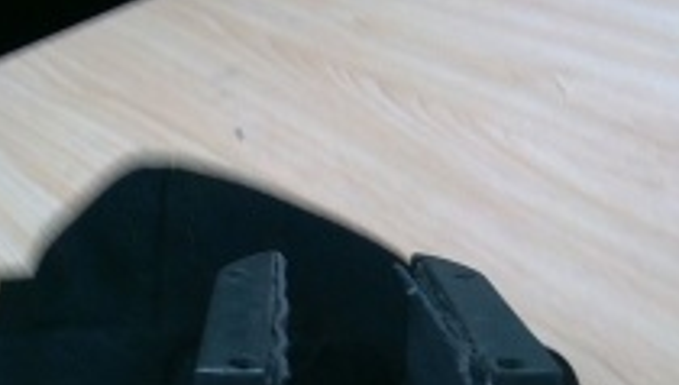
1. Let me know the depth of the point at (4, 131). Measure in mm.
It's roughly 396 millimeters from the lens.
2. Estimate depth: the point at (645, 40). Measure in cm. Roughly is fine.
The point at (645, 40) sits about 42 centimeters away.
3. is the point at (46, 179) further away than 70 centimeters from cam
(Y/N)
N
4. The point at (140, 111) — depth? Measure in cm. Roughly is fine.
I'd say 40 centimeters.
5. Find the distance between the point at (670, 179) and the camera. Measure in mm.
Around 317 millimeters.
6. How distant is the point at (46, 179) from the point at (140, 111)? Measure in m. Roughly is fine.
Approximately 0.07 meters.
